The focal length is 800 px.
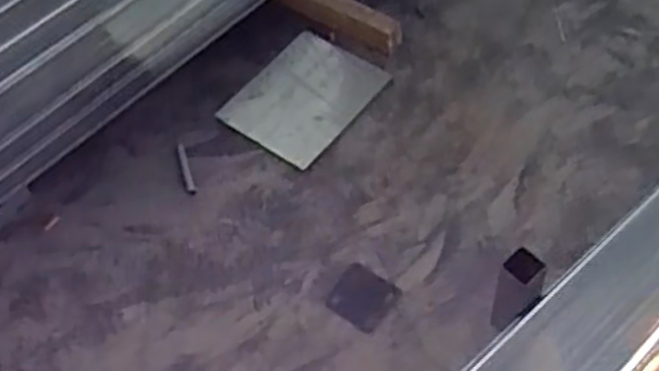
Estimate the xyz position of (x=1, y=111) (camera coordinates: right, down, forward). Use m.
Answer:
(-0.577, -0.131, 1.393)

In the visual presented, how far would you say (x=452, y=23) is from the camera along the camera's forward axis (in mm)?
1736

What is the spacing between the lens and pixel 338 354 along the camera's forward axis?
53.65 inches

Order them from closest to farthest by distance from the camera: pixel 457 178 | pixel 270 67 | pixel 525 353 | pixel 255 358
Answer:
1. pixel 525 353
2. pixel 255 358
3. pixel 457 178
4. pixel 270 67

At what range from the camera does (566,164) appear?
153.6cm

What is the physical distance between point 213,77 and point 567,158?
75.3 centimetres

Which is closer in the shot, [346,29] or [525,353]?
[525,353]

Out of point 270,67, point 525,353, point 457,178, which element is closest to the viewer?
point 525,353

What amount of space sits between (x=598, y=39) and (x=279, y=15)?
2.264ft

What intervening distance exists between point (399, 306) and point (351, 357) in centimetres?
12.4

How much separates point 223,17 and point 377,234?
58.8cm

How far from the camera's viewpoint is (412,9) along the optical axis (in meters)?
1.82

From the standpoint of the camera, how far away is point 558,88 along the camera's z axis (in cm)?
162.3

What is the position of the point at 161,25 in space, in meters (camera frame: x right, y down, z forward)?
(-0.330, -0.313, 1.562)

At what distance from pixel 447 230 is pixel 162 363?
1.833 ft

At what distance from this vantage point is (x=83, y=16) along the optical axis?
4.509ft

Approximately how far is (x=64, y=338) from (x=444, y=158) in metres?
0.78

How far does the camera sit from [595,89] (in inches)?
64.07

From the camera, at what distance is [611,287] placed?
0.40 meters

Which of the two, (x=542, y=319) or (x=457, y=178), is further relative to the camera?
(x=457, y=178)

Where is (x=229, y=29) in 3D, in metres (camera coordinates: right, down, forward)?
(-0.218, -0.337, 1.728)

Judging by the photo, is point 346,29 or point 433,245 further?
point 346,29

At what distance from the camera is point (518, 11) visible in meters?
1.72
